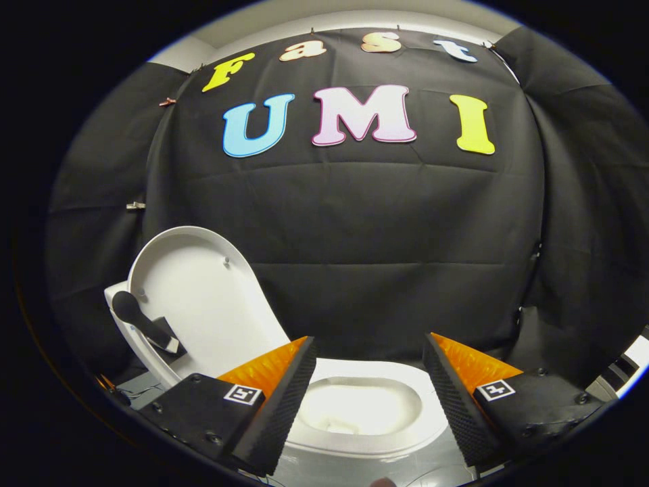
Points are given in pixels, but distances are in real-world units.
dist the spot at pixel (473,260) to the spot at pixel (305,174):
70.8cm.
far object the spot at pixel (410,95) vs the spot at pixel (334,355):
The spot at pixel (334,355).
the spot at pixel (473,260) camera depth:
65.9cm.
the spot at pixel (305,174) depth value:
73.2cm.
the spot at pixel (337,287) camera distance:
79.6cm.
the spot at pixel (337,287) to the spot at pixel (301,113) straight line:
77.5cm.
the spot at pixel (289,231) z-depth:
79.0cm.
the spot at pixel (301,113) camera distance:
68.6cm.
